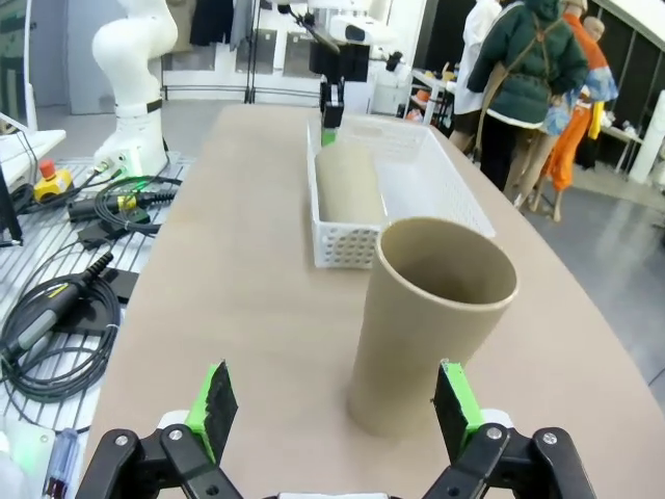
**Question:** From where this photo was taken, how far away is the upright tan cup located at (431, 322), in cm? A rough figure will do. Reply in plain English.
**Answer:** Along the camera's viewing axis, the upright tan cup located at (431, 322) is 18 centimetres out.

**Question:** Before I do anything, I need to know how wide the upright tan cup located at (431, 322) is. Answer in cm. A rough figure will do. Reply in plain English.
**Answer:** Edge to edge, the upright tan cup located at (431, 322) spans 7 centimetres.

